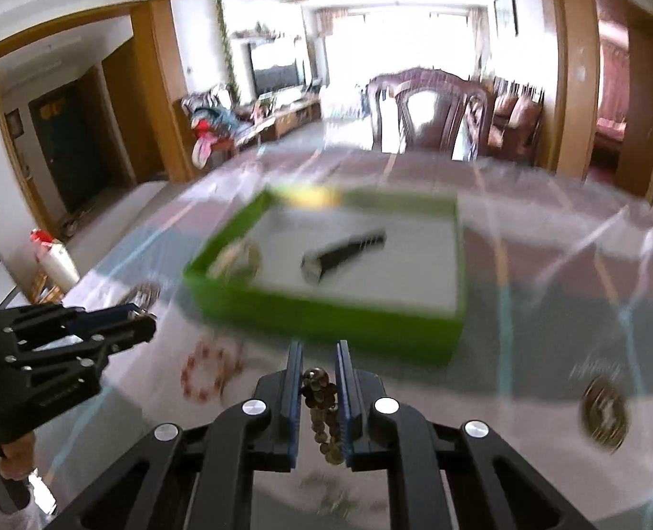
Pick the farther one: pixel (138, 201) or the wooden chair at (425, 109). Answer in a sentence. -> I'd go with pixel (138, 201).
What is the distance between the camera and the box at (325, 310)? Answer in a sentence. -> It's about 24 centimeters away.
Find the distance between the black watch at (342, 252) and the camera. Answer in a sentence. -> It's roughly 37 centimeters from the lens.
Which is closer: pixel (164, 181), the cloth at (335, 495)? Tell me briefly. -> The cloth at (335, 495), by the look of it.
